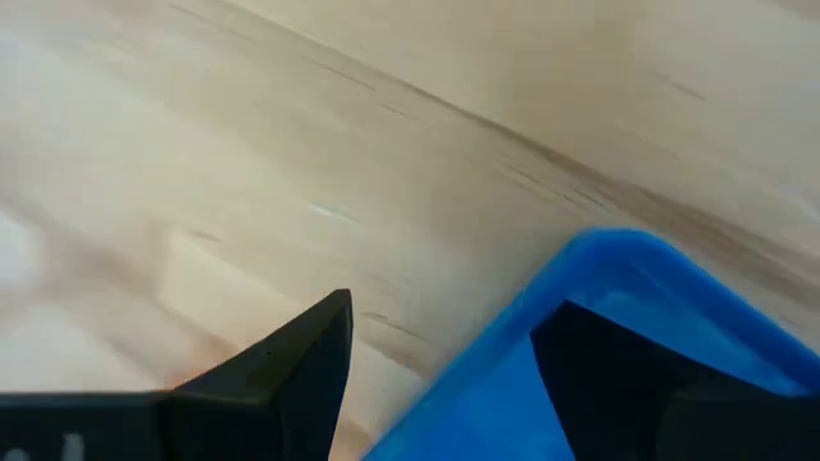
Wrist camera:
Query: Along the line the hand is pointing, how far ahead of the fingertips does the blue basket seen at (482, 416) lie? Tell me briefly.
Result: Roughly 20 mm ahead of the tips.
Query: From the jaws, how far left or right is the blue basket? Tell me briefly.
Result: Close to 17 mm right.
